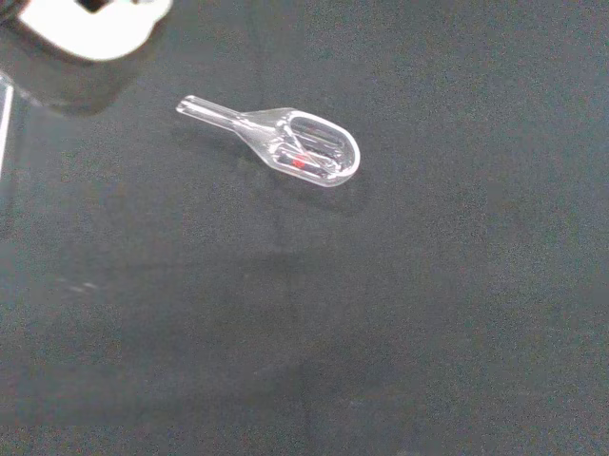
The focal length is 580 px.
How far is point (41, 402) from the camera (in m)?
0.259
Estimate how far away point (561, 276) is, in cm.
34.7
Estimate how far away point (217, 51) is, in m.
0.381
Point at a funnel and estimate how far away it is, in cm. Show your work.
Pixel: (303, 146)
Opposite edges: (181, 101), (358, 165)
Size in the image = √((358 - 181)² + (165 - 101)²) = 188 px
True size ≈ 11.2 cm
Distance = focal length × true size / size in the image = 580 × 11.2 / 188 = 34.6 cm
